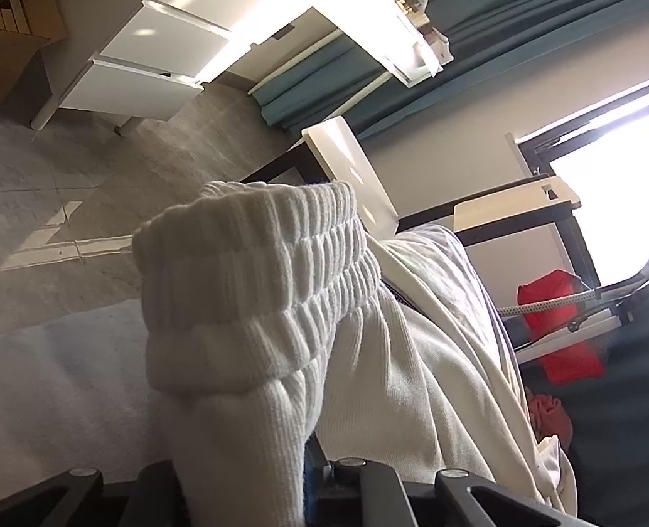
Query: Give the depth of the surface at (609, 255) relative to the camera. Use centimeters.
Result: 178.1 cm
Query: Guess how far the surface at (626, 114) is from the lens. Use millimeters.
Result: 1647 mm
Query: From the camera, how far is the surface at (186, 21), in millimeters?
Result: 919 mm
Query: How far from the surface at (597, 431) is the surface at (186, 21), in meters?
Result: 2.030 m
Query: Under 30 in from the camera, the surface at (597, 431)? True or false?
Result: false
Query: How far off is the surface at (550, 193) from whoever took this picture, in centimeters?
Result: 124.8 cm
